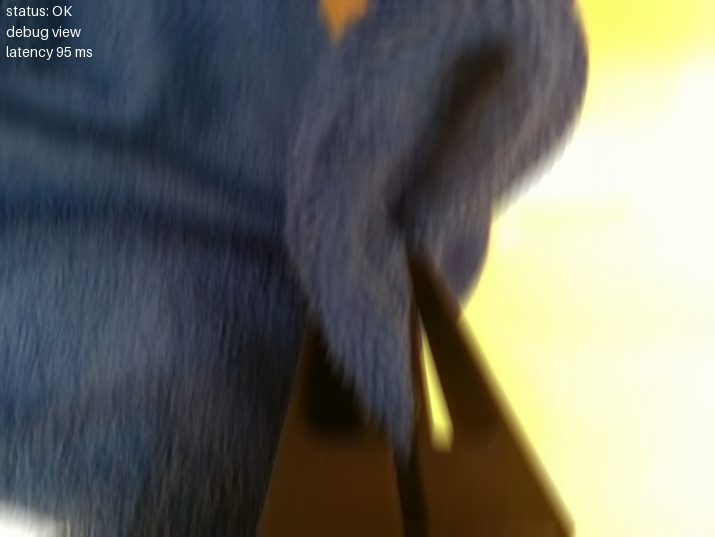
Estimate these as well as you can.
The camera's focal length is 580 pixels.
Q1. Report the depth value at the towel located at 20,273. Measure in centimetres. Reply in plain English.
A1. Around 14.8 cm.

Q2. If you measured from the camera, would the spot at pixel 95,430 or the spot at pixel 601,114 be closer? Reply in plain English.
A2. The nearer one is the spot at pixel 95,430.

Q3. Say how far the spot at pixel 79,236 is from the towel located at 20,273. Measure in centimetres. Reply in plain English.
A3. About 1.9 cm, straight-line.

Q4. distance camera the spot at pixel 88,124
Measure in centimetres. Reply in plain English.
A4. Maybe 14.5 cm.

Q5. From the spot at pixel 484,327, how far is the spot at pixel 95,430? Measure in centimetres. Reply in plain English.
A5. I get 11.0 cm.

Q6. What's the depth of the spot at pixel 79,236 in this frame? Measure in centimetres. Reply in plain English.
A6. 14.8 cm or so.

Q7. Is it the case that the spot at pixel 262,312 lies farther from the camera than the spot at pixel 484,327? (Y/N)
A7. N

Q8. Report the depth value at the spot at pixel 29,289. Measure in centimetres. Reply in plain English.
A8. 14.7 cm, roughly.

